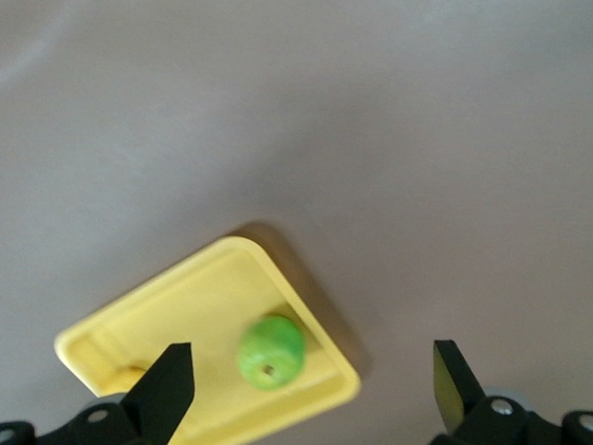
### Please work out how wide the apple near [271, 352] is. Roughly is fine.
8 centimetres

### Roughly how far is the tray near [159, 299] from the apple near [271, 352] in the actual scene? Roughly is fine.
17 centimetres

